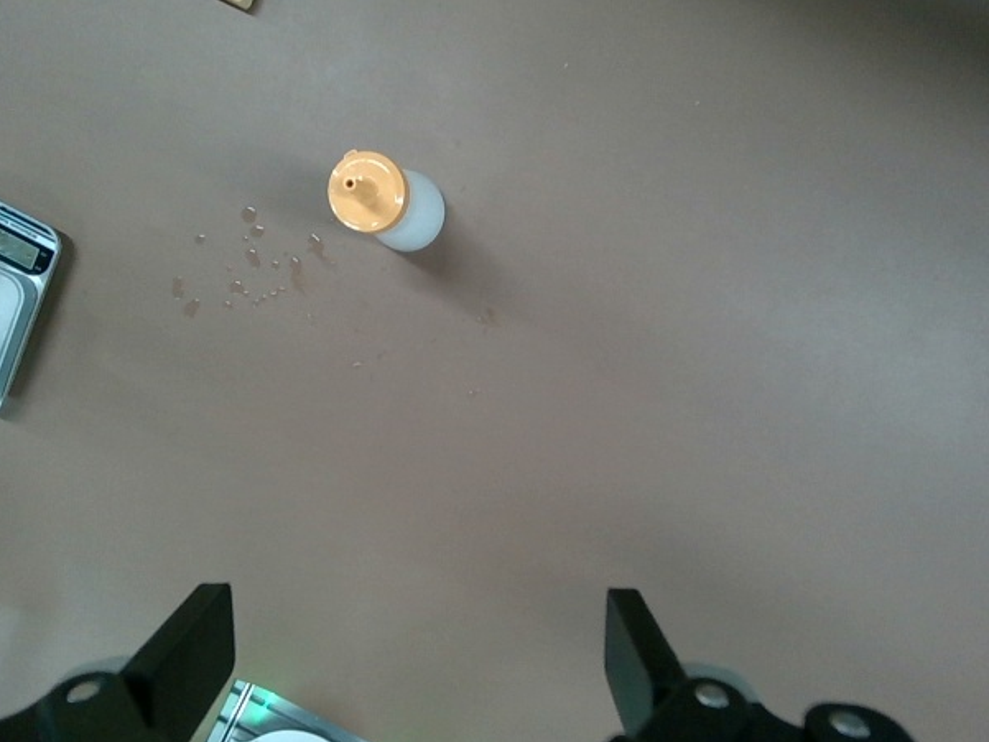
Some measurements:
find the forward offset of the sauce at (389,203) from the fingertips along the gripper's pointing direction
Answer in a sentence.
Along the gripper's pointing direction, the sauce at (389,203) lies ahead of the fingertips by 11.1 in.
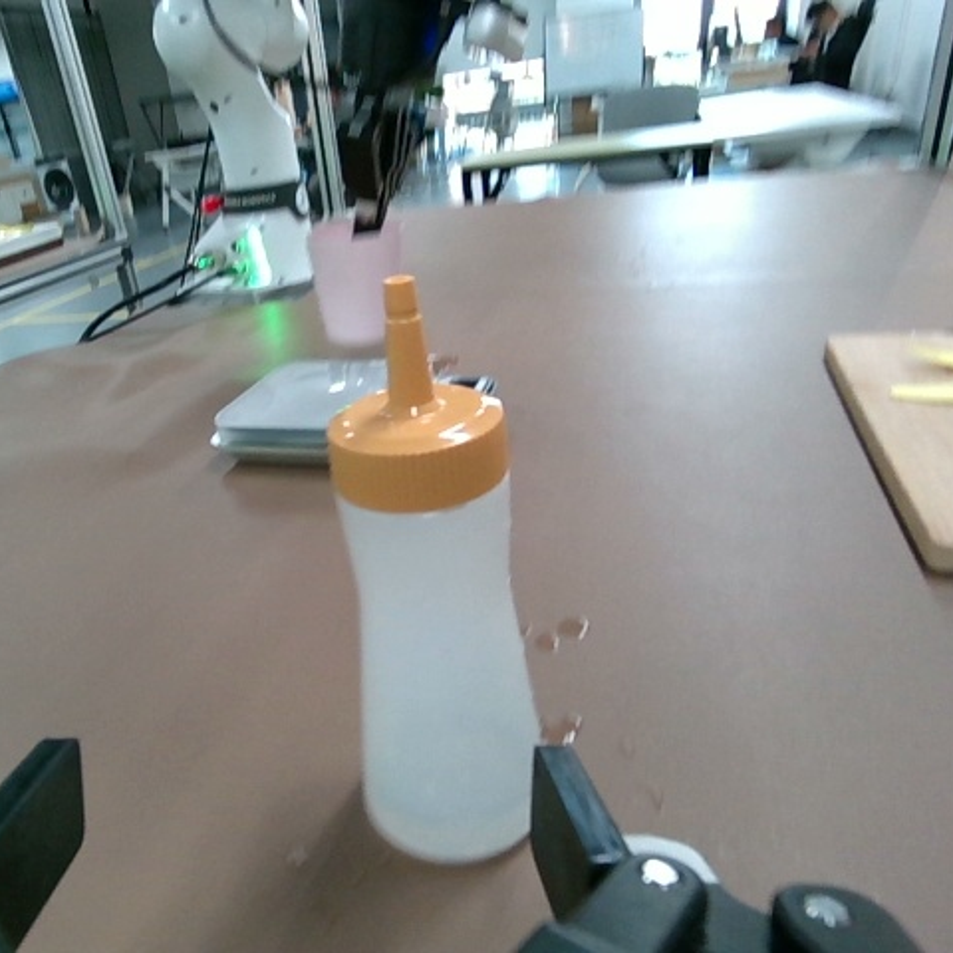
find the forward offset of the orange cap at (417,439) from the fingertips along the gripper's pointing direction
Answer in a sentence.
Along the gripper's pointing direction, the orange cap at (417,439) lies ahead of the fingertips by 2.1 in.
